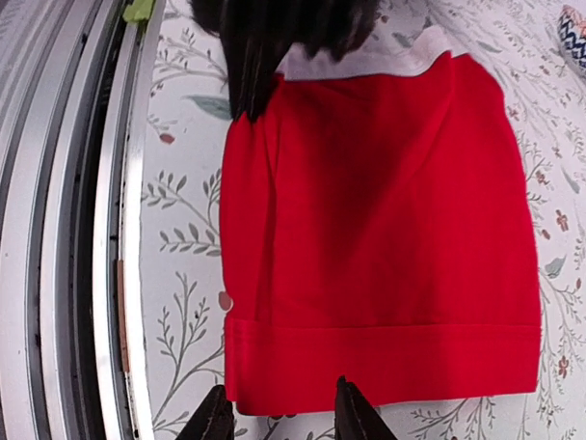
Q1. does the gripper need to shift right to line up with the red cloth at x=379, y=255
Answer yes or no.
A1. yes

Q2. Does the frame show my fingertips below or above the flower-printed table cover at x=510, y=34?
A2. below

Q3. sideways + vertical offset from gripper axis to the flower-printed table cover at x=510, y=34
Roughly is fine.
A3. 258 millimeters right, then 174 millimeters up

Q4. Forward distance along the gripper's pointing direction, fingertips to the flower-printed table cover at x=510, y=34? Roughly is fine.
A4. 263 millimeters

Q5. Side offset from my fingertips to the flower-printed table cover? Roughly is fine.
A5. 258 millimeters right

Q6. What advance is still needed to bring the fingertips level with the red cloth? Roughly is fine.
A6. 62 millimeters

